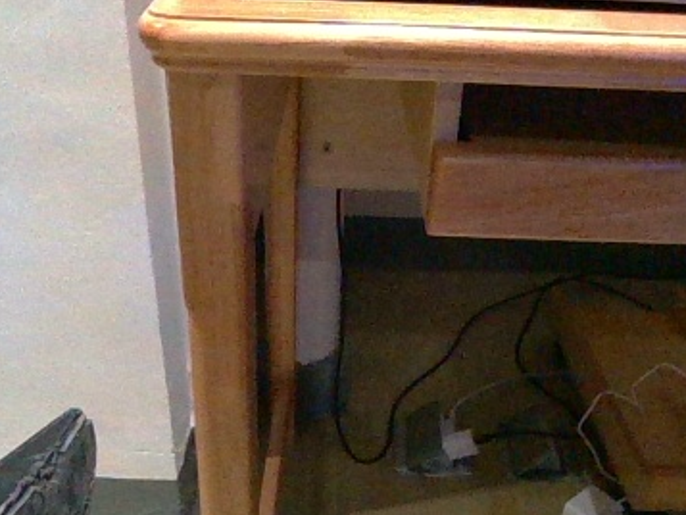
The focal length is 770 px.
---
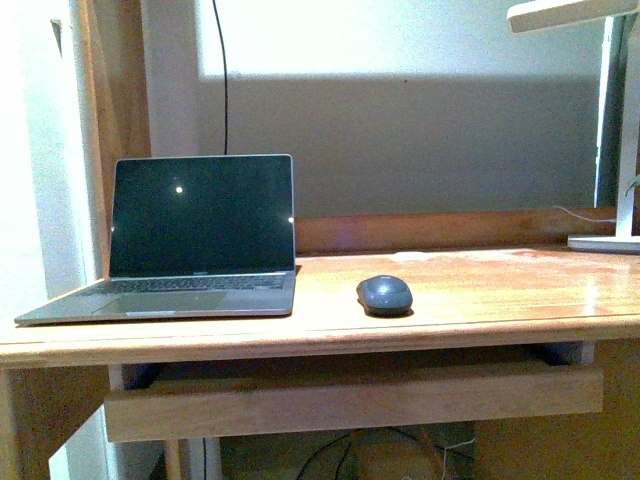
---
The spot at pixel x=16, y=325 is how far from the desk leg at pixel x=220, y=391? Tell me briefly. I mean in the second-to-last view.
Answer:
~41.1 cm
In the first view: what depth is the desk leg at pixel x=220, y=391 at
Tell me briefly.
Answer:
46.9 cm, roughly.
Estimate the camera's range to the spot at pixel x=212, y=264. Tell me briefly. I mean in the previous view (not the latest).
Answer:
42.2 cm, roughly.
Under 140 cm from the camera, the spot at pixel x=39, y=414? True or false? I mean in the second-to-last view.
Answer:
True
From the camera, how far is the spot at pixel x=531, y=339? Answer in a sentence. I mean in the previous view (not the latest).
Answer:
Its depth is about 139.0 cm.
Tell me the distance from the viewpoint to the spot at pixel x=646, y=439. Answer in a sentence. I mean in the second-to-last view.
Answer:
I'd estimate 106.2 cm.
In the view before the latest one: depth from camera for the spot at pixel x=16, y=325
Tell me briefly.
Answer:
Roughly 78.6 cm.
